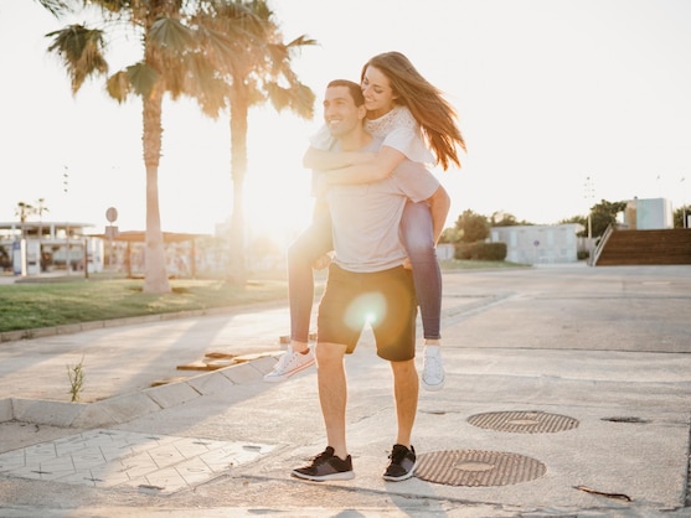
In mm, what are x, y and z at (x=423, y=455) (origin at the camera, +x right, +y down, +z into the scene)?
(405, 1020, 3849)

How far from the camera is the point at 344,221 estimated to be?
3.50m

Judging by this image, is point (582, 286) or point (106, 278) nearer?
point (582, 286)

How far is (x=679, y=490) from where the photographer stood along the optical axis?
3100mm

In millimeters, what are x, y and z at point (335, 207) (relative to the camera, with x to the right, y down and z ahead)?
(-48, -246, 3535)

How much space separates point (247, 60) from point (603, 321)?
15.3 m

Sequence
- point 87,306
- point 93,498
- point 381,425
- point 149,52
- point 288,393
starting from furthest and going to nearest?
point 149,52, point 87,306, point 288,393, point 381,425, point 93,498

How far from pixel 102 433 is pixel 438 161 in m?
2.77

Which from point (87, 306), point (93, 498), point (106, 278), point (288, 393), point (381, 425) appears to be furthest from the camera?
point (106, 278)

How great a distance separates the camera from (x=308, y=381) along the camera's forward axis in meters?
6.64

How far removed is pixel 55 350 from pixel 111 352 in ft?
3.73

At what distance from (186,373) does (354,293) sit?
4412mm

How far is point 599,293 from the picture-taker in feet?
62.1

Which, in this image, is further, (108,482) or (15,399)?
(15,399)

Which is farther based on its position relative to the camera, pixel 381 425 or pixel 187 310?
pixel 187 310

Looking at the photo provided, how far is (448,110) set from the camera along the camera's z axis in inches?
139

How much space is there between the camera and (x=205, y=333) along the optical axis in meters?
12.6

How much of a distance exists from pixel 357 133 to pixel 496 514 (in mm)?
1816

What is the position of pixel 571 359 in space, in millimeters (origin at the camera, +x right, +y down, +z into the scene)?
(2341, 1049, 7731)

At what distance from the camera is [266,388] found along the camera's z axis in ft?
20.8

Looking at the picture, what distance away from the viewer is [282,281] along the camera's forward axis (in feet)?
110

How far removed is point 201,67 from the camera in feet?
66.0

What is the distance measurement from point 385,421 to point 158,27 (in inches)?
623
